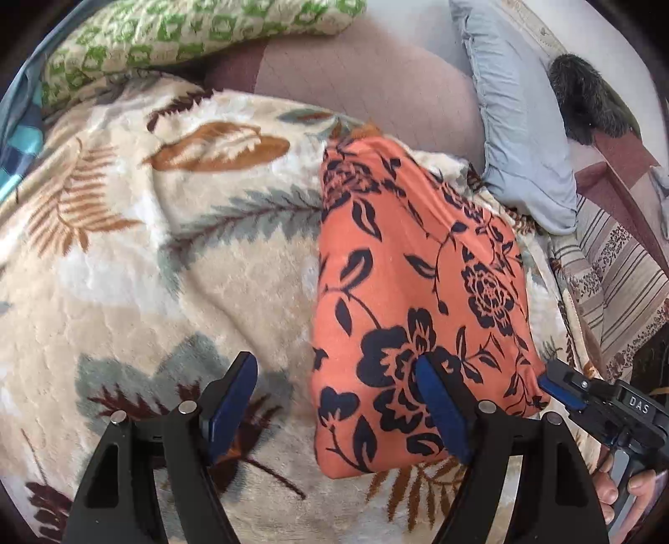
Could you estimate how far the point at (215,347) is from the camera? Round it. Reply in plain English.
From the viewpoint of this photo, the point at (215,347) is 14 centimeters away.
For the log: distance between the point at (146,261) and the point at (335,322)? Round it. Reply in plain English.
The point at (335,322) lies at a distance from the point at (146,261) of about 14 centimeters.
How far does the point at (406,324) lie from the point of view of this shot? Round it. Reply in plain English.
The point at (406,324) has a depth from the camera of 13 centimeters.
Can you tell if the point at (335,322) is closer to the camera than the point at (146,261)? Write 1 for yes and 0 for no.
1
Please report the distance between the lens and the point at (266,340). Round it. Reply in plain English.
The range from the camera to the point at (266,340) is 16 centimeters.
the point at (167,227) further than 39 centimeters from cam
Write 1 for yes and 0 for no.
0
